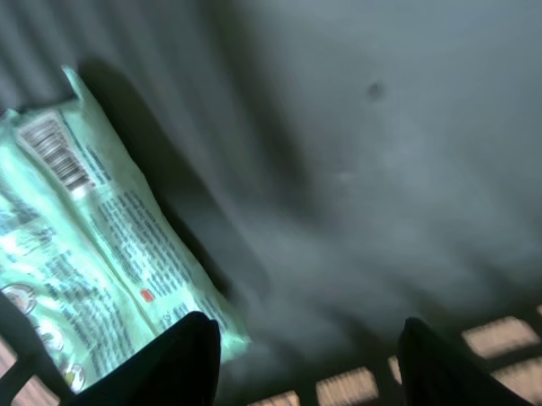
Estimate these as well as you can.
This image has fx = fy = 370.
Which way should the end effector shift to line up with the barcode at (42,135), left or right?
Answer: left
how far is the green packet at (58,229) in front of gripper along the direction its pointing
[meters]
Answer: 0.044
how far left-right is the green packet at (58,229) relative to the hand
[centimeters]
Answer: left by 9.0
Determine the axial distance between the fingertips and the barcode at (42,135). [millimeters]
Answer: 52
